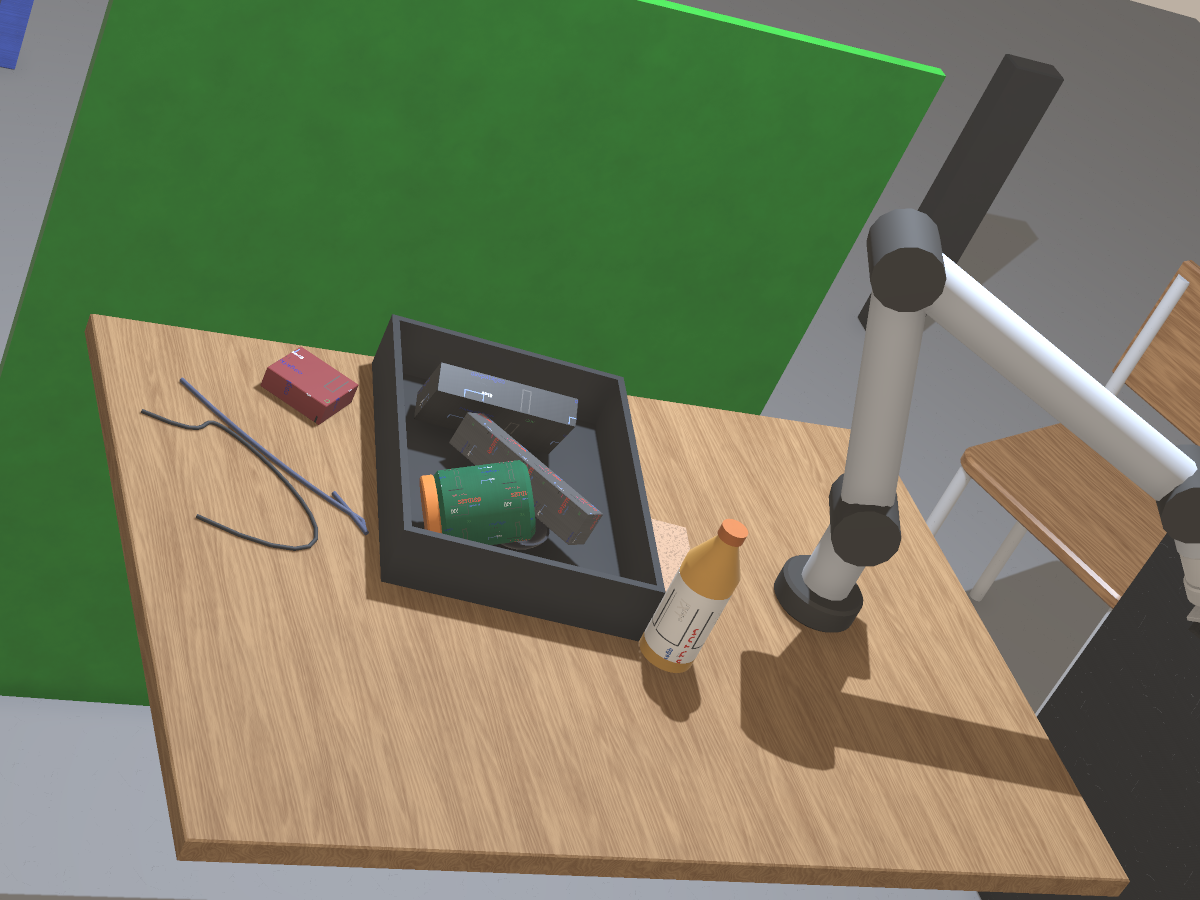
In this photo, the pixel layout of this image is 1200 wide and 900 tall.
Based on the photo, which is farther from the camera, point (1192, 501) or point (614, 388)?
point (614, 388)

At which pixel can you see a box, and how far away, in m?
(500, 403), 2.515 m

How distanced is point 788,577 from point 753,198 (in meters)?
0.659

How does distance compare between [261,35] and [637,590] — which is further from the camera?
[261,35]

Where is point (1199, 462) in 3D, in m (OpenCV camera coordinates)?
(0.682, 0.014, 2.474)

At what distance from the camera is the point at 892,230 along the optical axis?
2306 millimetres

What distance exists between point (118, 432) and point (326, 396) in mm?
257

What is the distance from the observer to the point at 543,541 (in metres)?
2.434

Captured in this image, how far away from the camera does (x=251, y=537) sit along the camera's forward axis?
7.470 feet

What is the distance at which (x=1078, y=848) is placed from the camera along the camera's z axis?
2425 mm

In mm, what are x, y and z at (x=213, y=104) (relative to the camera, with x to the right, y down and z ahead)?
(-472, -422, 2657)

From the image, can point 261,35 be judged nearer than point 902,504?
Yes

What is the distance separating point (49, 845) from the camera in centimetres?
302.8

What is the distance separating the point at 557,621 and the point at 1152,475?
2.258 ft

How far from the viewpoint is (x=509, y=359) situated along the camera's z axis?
2632 millimetres

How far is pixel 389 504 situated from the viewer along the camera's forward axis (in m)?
2.360

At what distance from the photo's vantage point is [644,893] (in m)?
3.415

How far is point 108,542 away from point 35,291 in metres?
0.455
